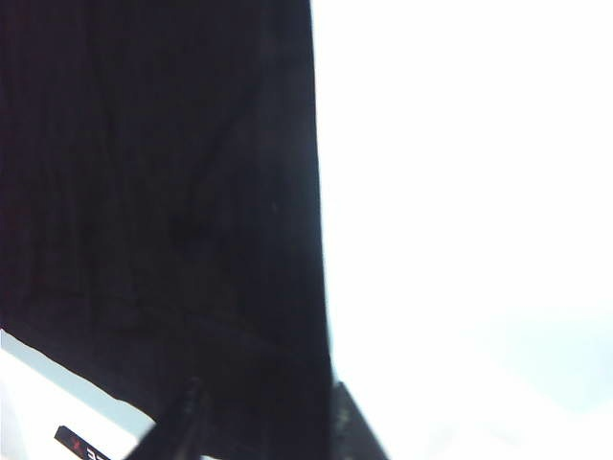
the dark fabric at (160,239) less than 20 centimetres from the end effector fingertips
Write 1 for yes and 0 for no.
1

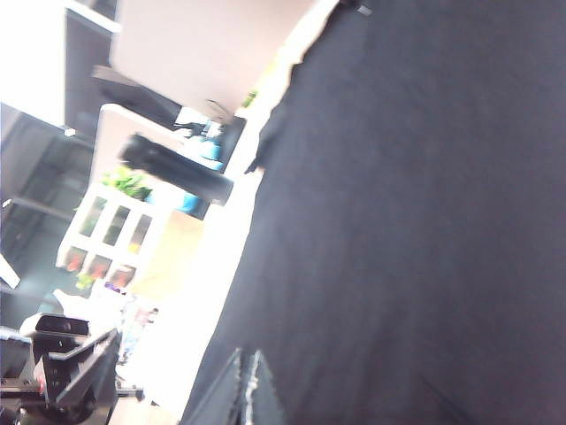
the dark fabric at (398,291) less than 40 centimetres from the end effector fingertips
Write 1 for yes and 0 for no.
1

